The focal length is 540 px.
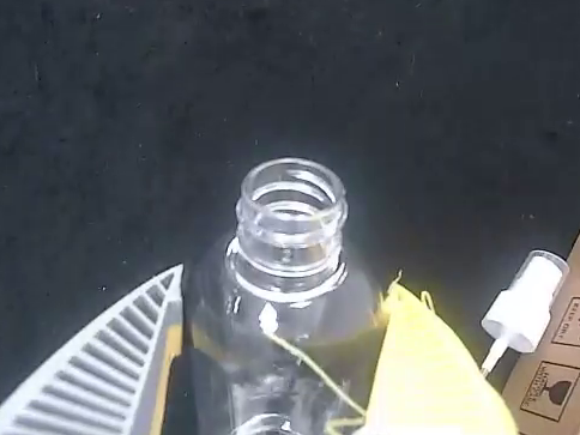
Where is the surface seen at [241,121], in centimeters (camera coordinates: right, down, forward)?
(-2.1, -4.1, 23.3)

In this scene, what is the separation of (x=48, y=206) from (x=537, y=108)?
225mm

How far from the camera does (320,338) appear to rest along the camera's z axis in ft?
0.376

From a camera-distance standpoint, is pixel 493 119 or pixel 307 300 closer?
pixel 307 300

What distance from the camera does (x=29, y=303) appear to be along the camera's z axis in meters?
0.206

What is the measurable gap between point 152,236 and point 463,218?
13.7 cm

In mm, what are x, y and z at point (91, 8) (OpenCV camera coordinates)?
(-84, -88, 225)

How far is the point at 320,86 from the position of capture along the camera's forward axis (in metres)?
0.243

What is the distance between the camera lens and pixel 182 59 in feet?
0.758

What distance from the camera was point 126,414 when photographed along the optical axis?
0.088m

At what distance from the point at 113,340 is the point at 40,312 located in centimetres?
12.2

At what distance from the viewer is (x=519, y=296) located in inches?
9.59

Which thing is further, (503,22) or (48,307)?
(503,22)

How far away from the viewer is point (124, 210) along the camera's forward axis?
8.58 inches

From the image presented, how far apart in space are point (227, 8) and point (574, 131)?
0.570 ft

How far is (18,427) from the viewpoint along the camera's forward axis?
0.082m
